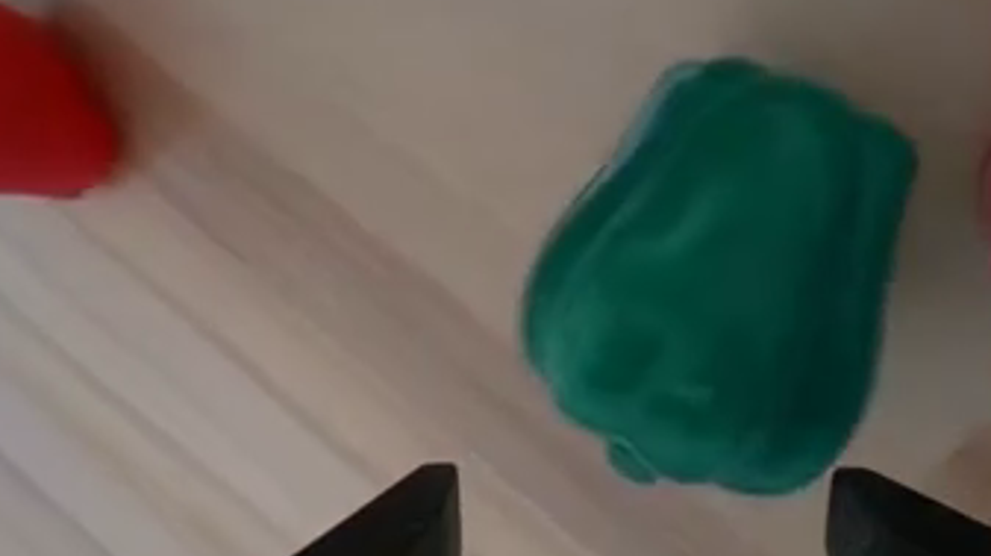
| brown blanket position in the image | not in this picture |
| the green pepper at column 727, row 269 grip opening | 4.0 centimetres |
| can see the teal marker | false |
